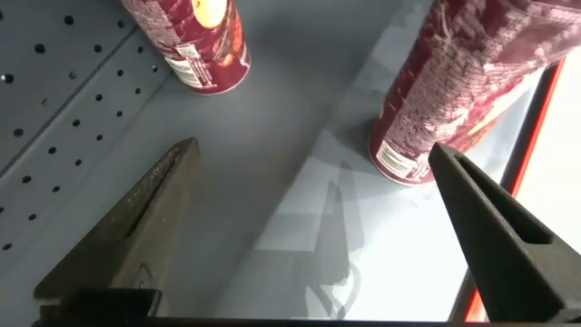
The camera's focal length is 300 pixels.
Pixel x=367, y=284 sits 20.0 centimeters from the camera.
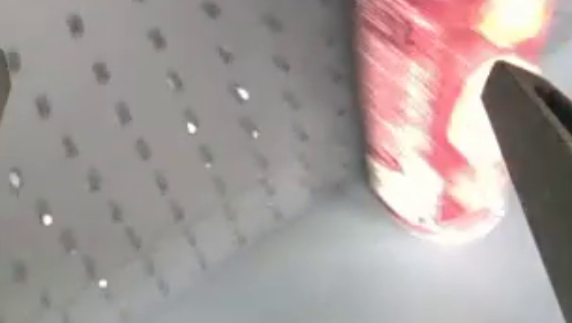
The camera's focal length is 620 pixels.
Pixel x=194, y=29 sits 23.3 centimeters from the camera.
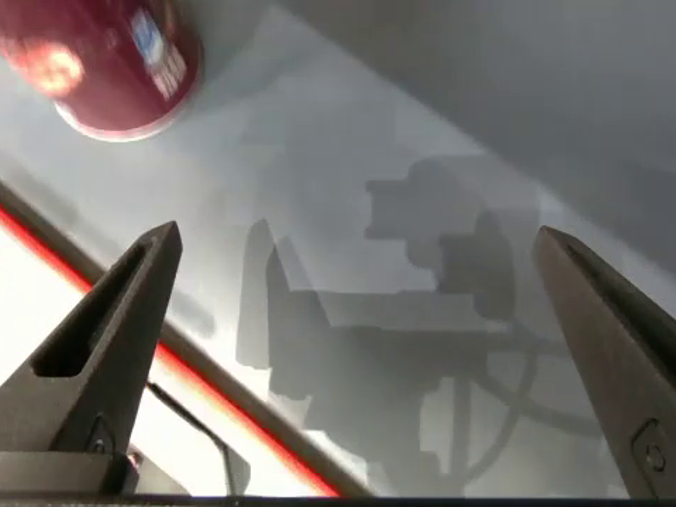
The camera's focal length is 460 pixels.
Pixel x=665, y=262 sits 20.4 centimeters from the camera.
